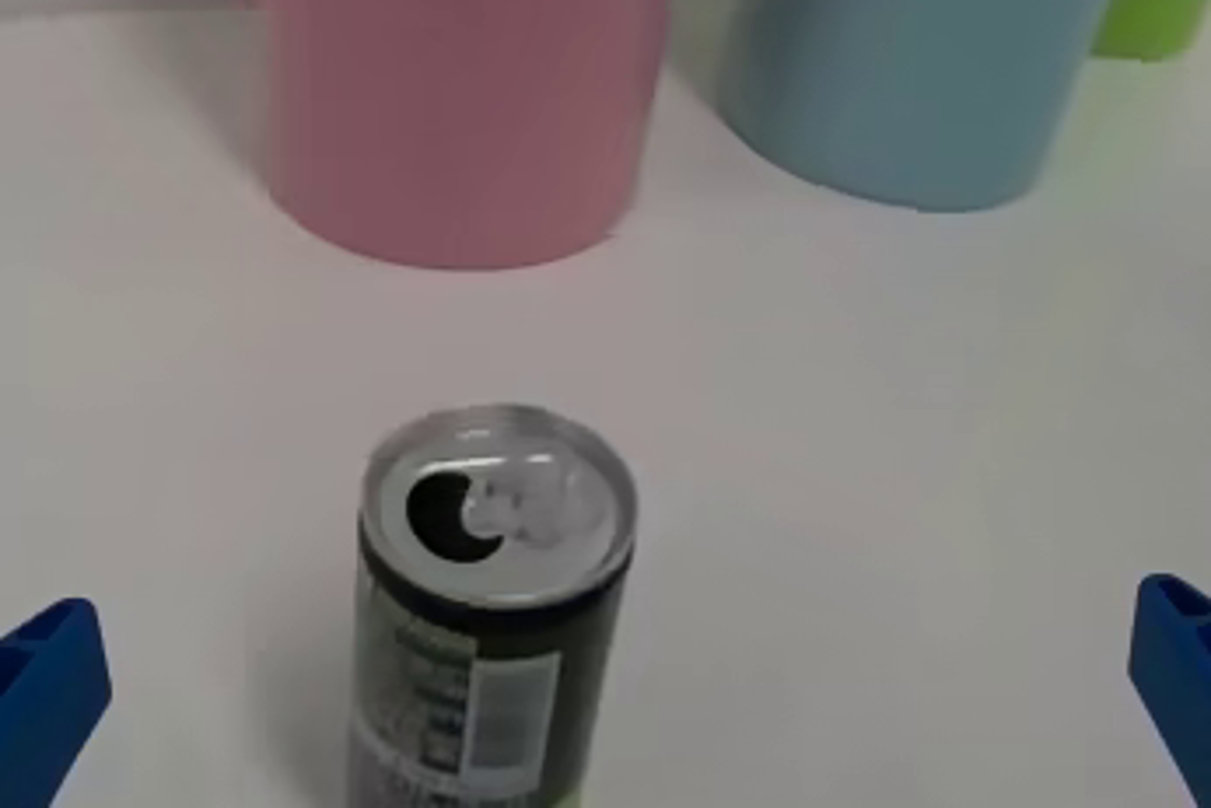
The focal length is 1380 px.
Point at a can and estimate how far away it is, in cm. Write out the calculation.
Location: (488, 578)
Endpoints: (355, 647), (602, 672)
Span in the image = √((602 − 355)² + (672 − 647)²) = 248 px
True span ≈ 4.7 cm
Depth = focal length × true span ÷ span in the image = 1380 × 4.7 ÷ 248 = 26.2 cm
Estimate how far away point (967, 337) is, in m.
0.508
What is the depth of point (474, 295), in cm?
49.0
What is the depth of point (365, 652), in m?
0.262
